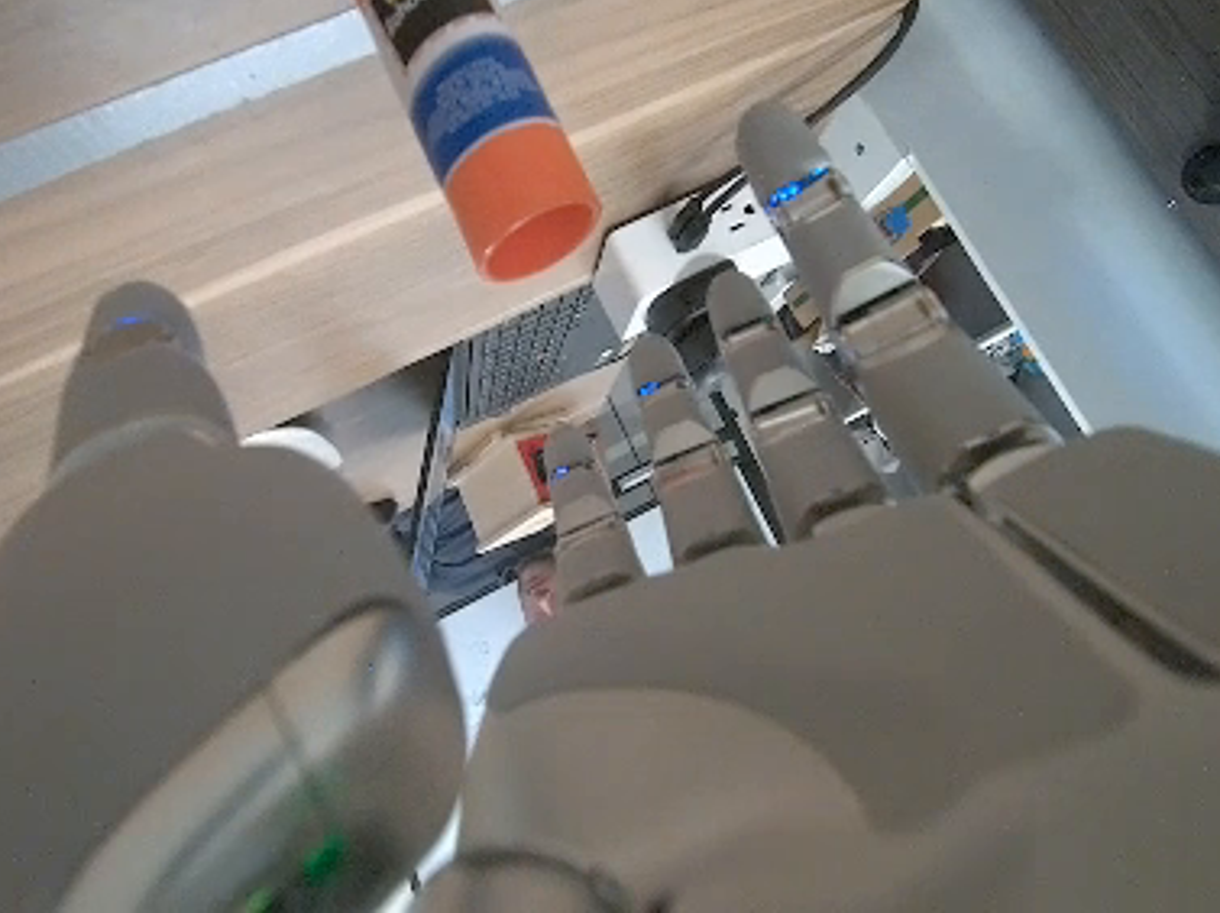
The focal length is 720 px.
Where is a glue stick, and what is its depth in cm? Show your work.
Position in the image: (519, 195)
Endpoints: (384, 57), (493, 7)
Apparent size = sqrt((493 - 384)**2 + (57 - 7)**2) = 120 px
Real size ~ 2.4 cm
Distance from the camera = focal length * real size / apparent size = 720 * 2.4 / 120 = 14.4 cm
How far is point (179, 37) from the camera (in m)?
0.19
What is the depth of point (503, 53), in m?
0.14
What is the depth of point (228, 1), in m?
0.19
